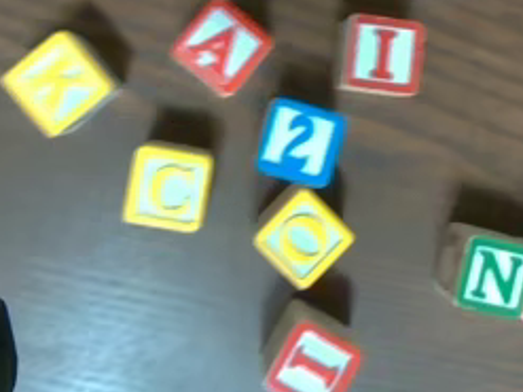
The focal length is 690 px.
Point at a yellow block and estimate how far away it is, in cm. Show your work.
Location: (60, 83)
Endpoints: (26, 111), (93, 55)
Size in the image = sqrt((93 - 26)^2 + (111 - 55)^2) = 87 px
Physical size: about 3.3 cm
Distance from the camera = focal length * physical size / size in the image = 690 * 3.3 / 87 = 26.2 cm
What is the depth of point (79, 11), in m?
0.292
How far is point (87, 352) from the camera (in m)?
0.292
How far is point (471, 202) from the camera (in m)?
0.310
